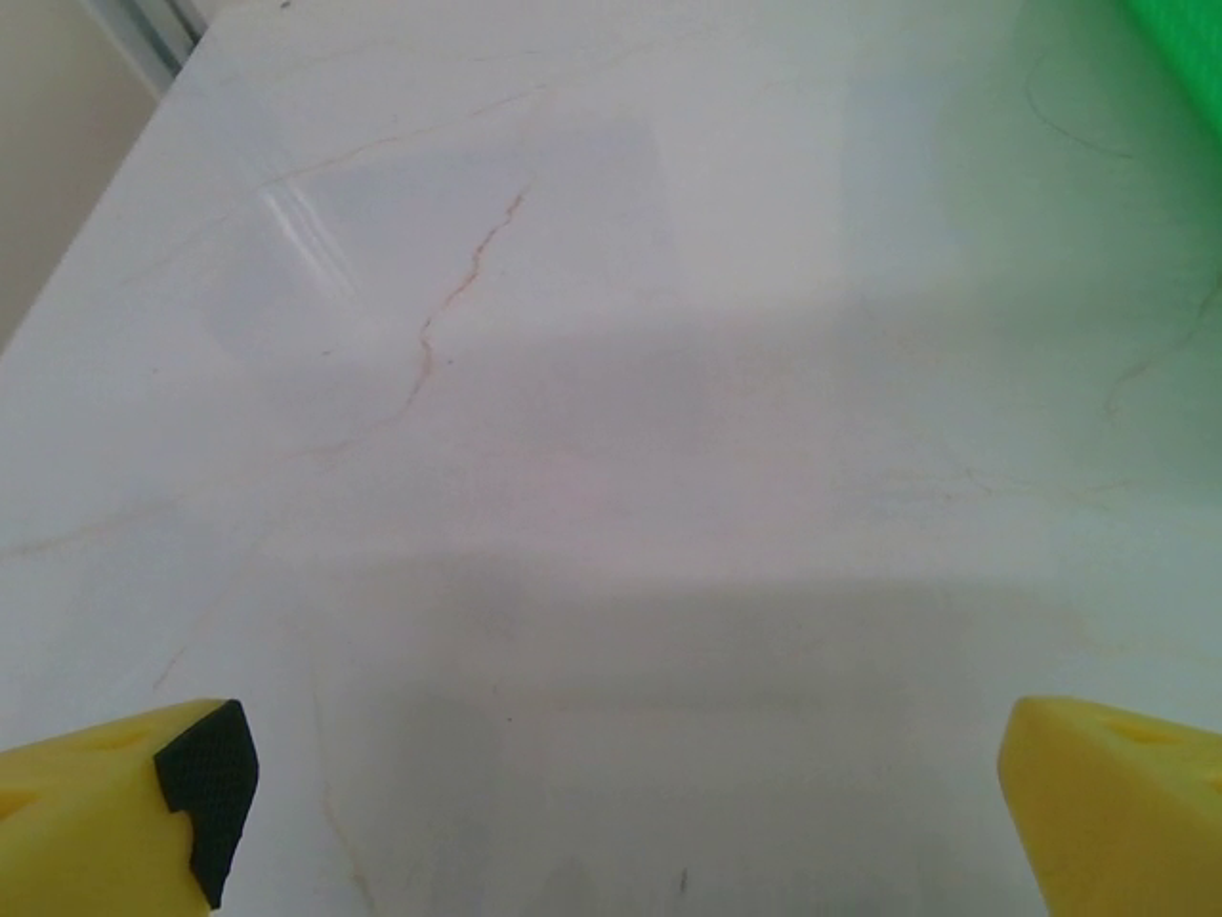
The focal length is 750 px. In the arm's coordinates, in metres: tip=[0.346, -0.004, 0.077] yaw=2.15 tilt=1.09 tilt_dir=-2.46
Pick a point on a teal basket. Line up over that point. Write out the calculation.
Teal basket: pixel (1186, 52)
Spot straight below the gripper: (688, 827)
Error right in the image ≈ 0.148 m
Error up in the image ≈ 0.175 m
Image right, in the arm's axes = (cos(yaw), sin(yaw)) = (cos(2.15), sin(2.15)) = (-0.547, 0.837)
Image up, in the arm's axes = (-sin(yaw), cos(yaw)) = (-0.837, -0.547)
Move = error right × image right + error up × image up = 0.148 × (-0.547, 0.837) + 0.175 × (-0.837, -0.547) = (-0.227, 0.028) m
Goal = tip + move = (0.346, -0.004) + (-0.227, 0.028) = (0.119, 0.024) m
Length of the move = √((-0.227)² + 0.028²) = 0.229 m
Already lined up (within 0.02 m)? 0.229 ≥ 0.02, so no
